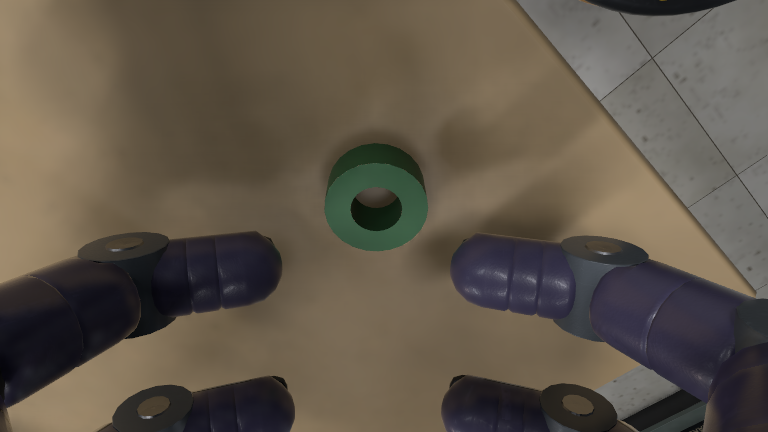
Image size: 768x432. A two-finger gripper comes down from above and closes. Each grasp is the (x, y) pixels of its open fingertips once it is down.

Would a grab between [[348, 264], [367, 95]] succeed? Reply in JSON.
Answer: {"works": true}

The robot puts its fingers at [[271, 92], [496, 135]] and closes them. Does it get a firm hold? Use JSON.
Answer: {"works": false, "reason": "misses"}

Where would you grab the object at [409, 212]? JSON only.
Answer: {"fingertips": [[292, 191], [460, 190]]}

